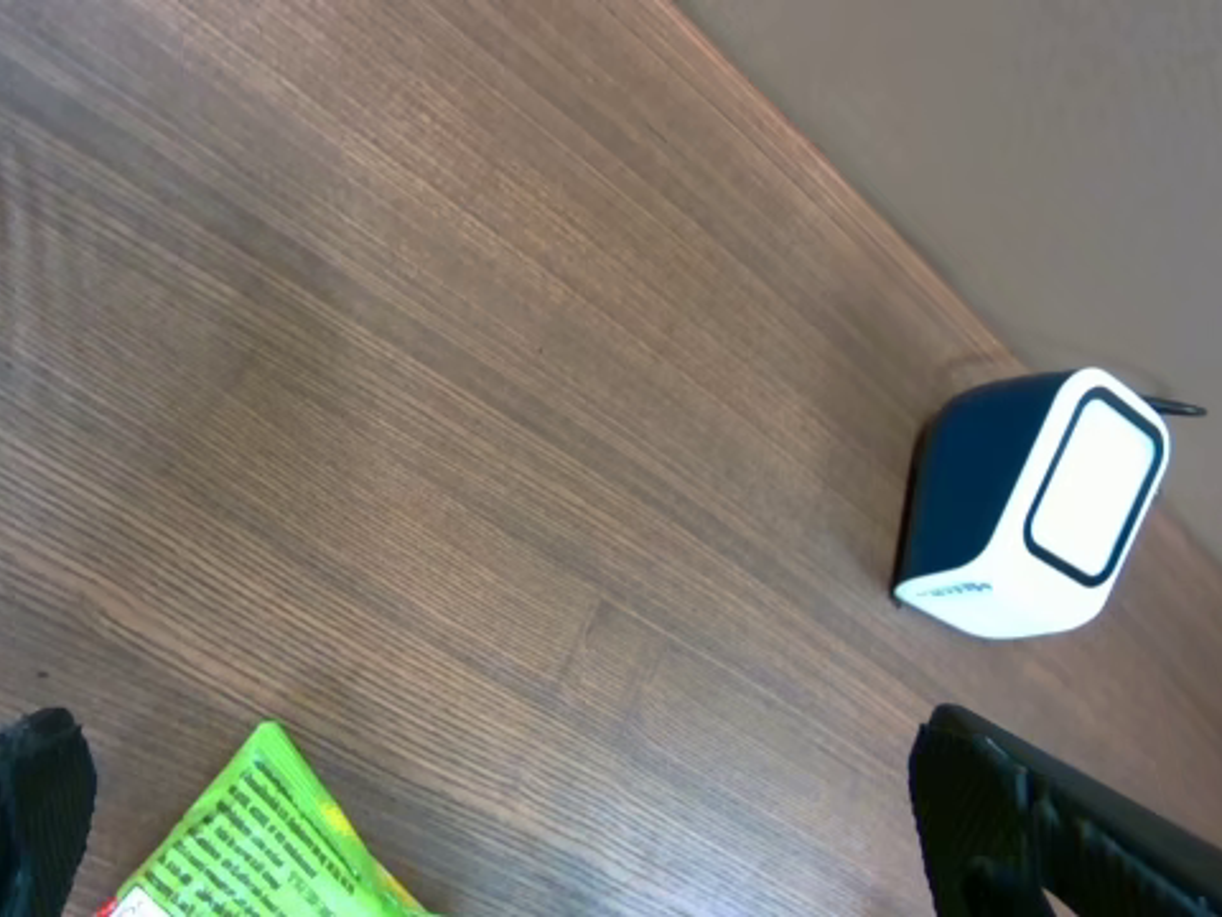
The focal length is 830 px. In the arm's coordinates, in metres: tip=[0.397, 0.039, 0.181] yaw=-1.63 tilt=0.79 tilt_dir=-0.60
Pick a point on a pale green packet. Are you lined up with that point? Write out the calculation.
Pale green packet: at (263, 854)
Where the gripper would land, going straight down: (223, 671)
Offset right in the image ≈ 0.009 m
Offset up in the image ≈ -0.049 m
Image right, in the arm's axes = (cos(yaw), sin(yaw)) = (cos(-1.63), sin(-1.63)) = (-0.059, -0.998)
Image up, in the arm's axes = (-sin(yaw), cos(yaw)) = (0.998, -0.059)
Move = offset right · image right + offset up · image up = 0.009 · (-0.059, -0.998) + (-0.049) · (0.998, -0.059) = (-0.049, -0.006) m
New position = tip + move = (0.397, 0.039) + (-0.049, -0.006) = (0.348, 0.033) m
Length of the move = √((-0.049)² + (-0.006)²) = 0.049 m
Lined up (within 0.02 m)? 0.049 ≥ 0.02, so no
